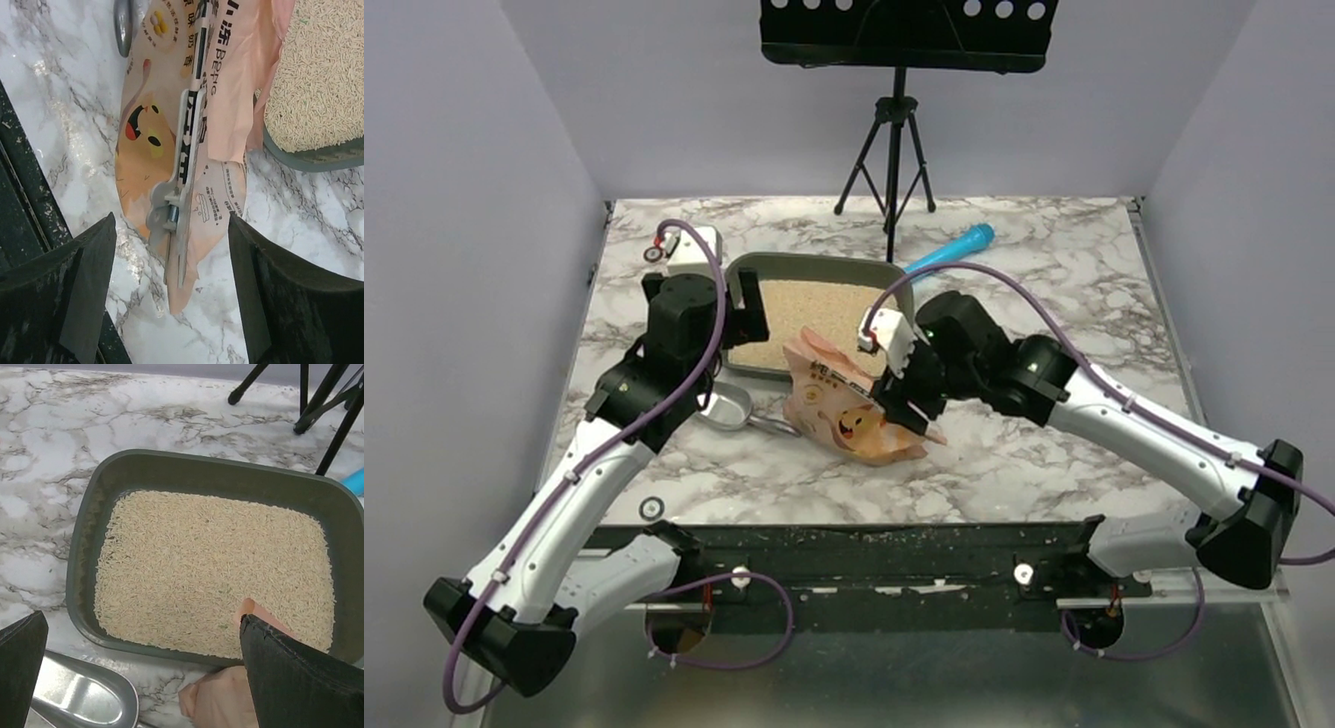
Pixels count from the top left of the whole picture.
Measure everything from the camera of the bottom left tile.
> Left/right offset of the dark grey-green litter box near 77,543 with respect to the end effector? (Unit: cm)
8.3 cm left, approximately.
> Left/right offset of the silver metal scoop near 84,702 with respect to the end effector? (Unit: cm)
7.6 cm left, approximately.
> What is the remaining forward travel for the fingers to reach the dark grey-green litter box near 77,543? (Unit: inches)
It's 7.9 in.
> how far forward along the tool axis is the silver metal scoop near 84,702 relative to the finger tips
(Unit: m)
The silver metal scoop near 84,702: 0.062 m.
